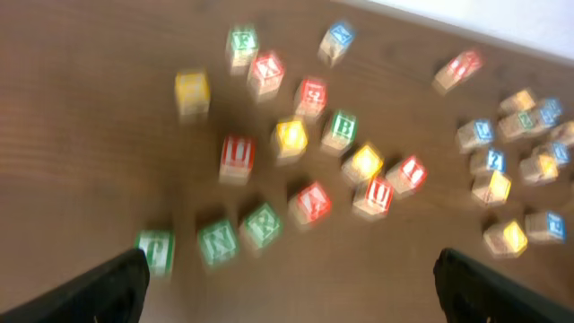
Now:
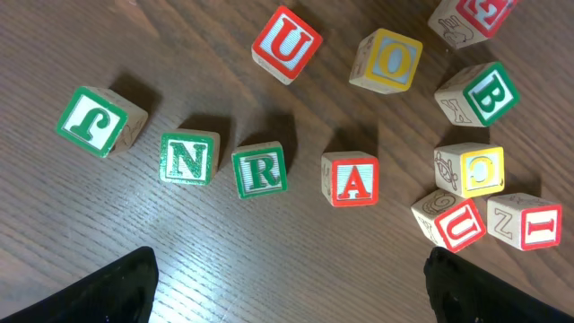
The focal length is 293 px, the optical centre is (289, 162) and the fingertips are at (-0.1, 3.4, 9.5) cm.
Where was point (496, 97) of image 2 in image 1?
[347, 126]
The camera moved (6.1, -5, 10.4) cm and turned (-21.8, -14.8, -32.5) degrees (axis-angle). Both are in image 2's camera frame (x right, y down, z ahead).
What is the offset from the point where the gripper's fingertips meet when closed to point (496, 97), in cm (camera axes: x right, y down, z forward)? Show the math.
In image 1: (347, 126)
Lens distortion: small
With the camera's turn undone = (347, 126) rotated by (21.8, 14.8, 32.5) degrees = (488, 69)
Shift in y = 69 − 97 = -28 px
Pixels from centre = 69 − 162 = -93 px
Depth = (focal length × move down − pixels from centre × move ahead) ÷ shift = (293 × (-5) − (-93) × 10.4) ÷ (-28) = (-1465 − (-967.2)) ÷ (-28) = -497.8 ÷ (-28) = 17.8 cm
Right of the camera ≈ 12.7 cm
Down from the camera ≈ -4.0 cm
From the fingertips = (right, down, depth) − fingertips = (12.7, -4.0, 17.8) − (-0.1, 3.4, 9.5) = (12.8, -7.4, 8.3) cm
Between the fingers? no
